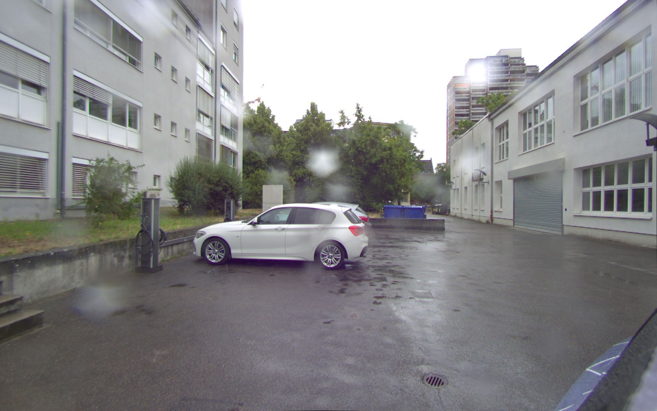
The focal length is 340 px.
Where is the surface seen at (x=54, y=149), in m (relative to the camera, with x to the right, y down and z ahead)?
(-9.11, -1.71, 11.48)

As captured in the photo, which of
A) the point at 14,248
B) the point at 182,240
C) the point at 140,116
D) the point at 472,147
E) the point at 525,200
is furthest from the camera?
the point at 472,147

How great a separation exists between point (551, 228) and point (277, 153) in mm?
30798

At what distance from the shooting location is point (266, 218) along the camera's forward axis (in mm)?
7856

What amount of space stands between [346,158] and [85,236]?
887 inches

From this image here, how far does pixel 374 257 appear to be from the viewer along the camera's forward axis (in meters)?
9.19

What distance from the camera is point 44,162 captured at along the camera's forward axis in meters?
11.2

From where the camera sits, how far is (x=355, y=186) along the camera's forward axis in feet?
84.8

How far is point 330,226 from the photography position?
768cm

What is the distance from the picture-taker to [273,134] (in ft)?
133

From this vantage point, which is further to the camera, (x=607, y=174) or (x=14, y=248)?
(x=607, y=174)

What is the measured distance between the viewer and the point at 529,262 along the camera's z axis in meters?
8.69

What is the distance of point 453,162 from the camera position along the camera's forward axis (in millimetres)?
42284

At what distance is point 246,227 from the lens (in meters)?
7.84

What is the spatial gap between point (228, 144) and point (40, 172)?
59.4 ft

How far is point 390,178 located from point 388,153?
197cm

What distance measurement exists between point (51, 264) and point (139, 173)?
12.5 meters

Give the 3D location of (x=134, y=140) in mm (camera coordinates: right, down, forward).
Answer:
(-9039, -2778, 16189)

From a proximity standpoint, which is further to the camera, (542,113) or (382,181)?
(382,181)

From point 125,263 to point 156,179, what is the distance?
1264 centimetres

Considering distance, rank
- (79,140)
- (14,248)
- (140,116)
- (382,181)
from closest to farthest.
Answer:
1. (14,248)
2. (79,140)
3. (140,116)
4. (382,181)

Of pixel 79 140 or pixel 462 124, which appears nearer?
pixel 79 140

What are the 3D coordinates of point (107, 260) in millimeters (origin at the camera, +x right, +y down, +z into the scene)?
(-3971, 1047, 6236)
